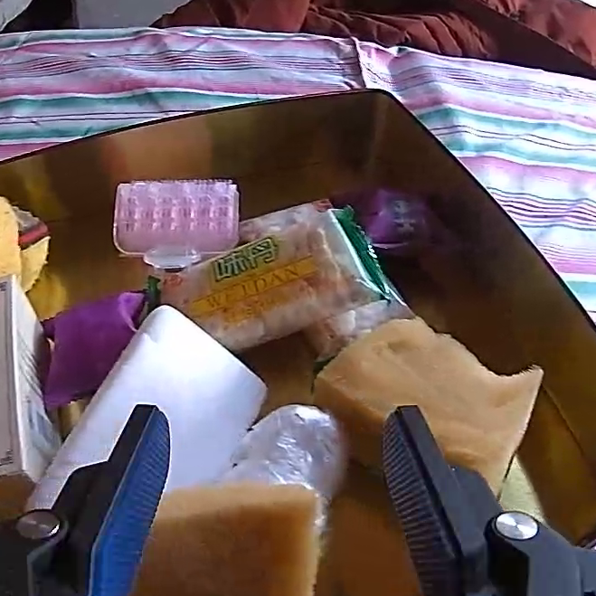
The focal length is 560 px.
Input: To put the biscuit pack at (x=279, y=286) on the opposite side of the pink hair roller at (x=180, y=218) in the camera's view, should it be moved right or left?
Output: left
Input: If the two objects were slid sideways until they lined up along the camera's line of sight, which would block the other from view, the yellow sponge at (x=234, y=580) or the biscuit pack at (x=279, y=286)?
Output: the yellow sponge
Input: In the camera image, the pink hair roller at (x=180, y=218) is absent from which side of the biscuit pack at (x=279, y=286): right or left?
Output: right
